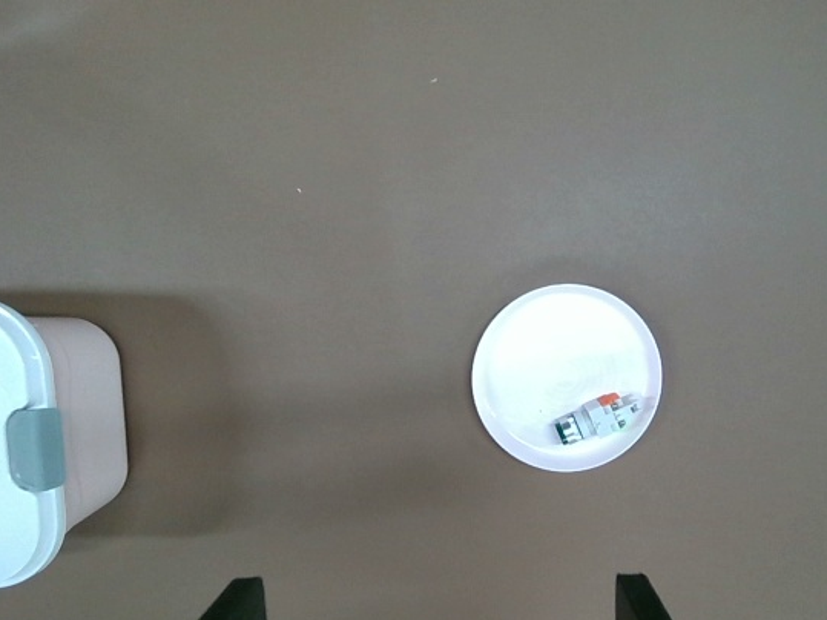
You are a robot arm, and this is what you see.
Question: Range to the grey latch (inches)? Answer in JSON.
Answer: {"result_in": 18.0}

Question: Report the longest visible dimension of the grey latch. Report lengths in inches. Answer in JSON.
Answer: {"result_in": 2.6}

